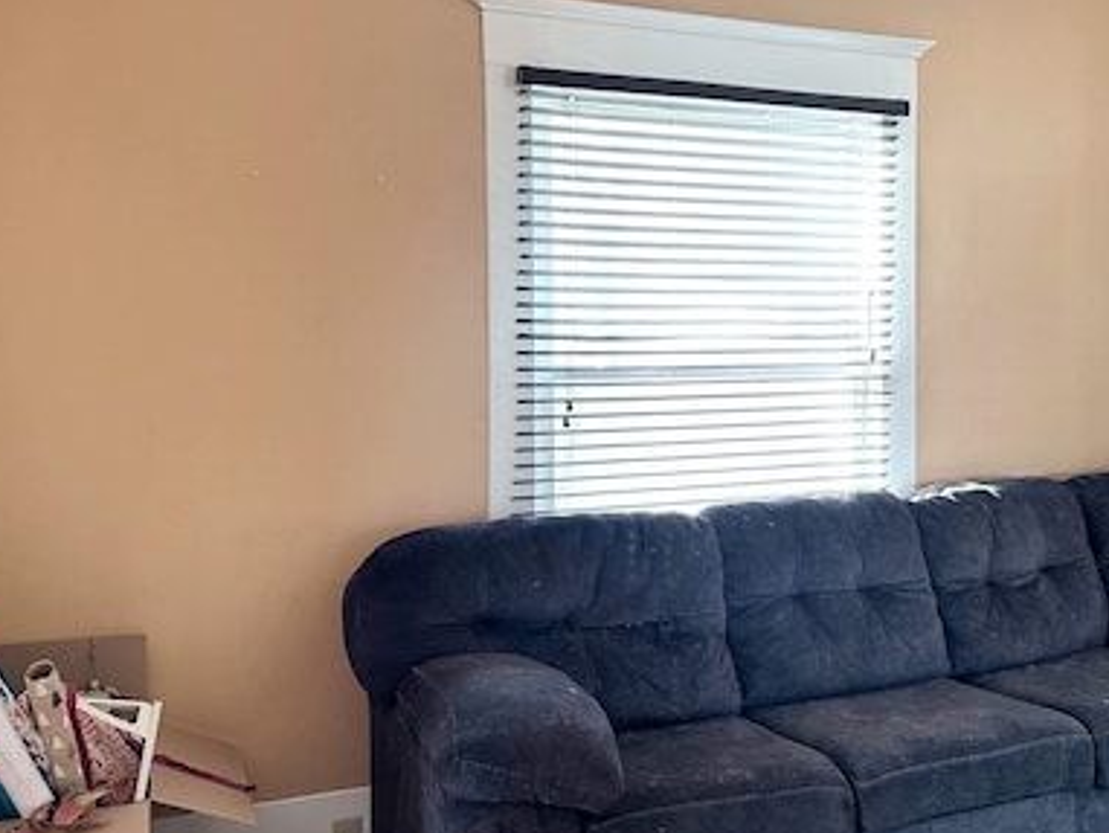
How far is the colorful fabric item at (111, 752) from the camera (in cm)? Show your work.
Edges: (87, 706), (109, 806)
True size: about 20.5 cm
Apparent size = sqrt((109 - 87)^2 + (806 - 706)^2) = 102 px
Focal length: about 1320 px
Distance from the camera = focal length * true size / apparent size = 1320 * 20.5 / 102 = 265.3 cm
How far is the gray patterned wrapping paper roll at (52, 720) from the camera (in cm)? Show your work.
Edges: (38, 660), (73, 797)
True size: about 27.8 cm
Apparent size = sqrt((73 - 38)^2 + (797 - 660)^2) = 141 px
Distance from the camera = focal length * true size / apparent size = 1320 * 27.8 / 141 = 260.3 cm
